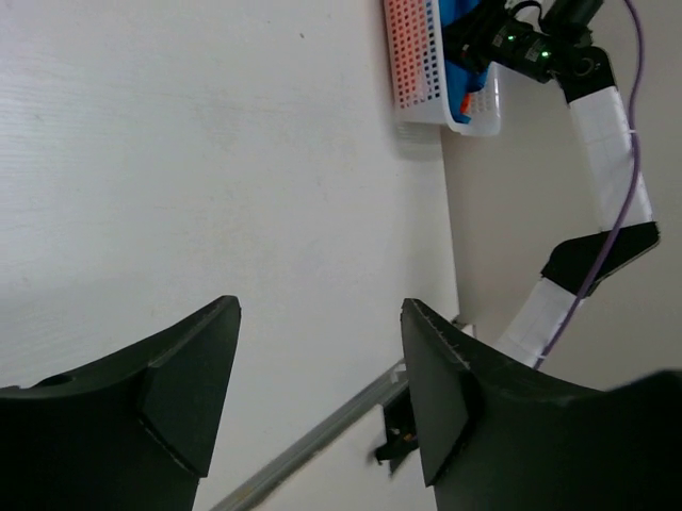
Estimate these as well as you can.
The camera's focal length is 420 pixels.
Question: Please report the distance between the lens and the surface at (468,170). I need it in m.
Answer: Roughly 0.850 m.

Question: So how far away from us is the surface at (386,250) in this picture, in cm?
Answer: Roughly 65.6 cm.

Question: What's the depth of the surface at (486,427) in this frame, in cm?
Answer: Roughly 6.8 cm.

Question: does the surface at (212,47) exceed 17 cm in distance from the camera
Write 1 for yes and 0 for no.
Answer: 1

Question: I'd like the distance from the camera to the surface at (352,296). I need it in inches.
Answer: Roughly 23.0 in.

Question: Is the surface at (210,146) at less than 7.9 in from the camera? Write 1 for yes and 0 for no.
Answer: 0

